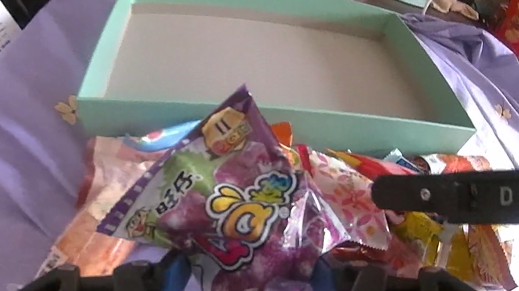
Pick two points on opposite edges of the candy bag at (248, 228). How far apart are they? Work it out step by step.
True size ≈ 7.8 cm
Endpoints: (166, 153), (306, 282)
Size in pixels = √((306 - 166)² + (282 - 153)²) = 190 px
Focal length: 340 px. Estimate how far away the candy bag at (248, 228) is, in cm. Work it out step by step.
Depth = focal length × true size / size in pixels = 340 × 7.8 / 190 = 14.0 cm
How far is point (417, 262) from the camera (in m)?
0.225
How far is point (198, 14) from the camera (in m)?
0.411
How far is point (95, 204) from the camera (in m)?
0.195
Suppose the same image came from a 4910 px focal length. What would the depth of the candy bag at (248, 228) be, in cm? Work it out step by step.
Depth = focal length × true size / size in pixels = 4910 × 7.8 / 190 = 201.6 cm
